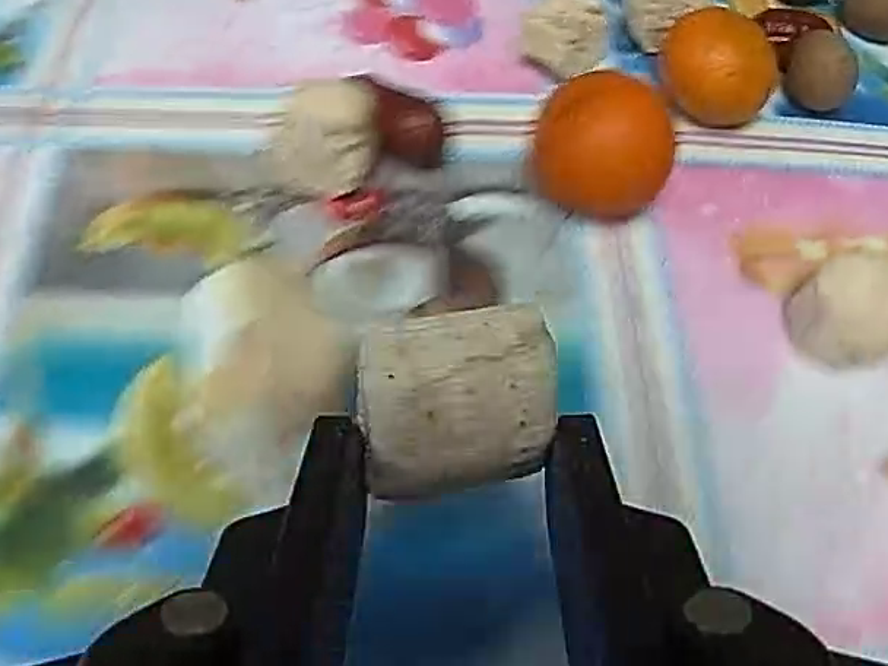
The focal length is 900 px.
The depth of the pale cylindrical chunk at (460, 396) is 4.8 in.
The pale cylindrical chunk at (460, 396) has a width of 1.1 in.
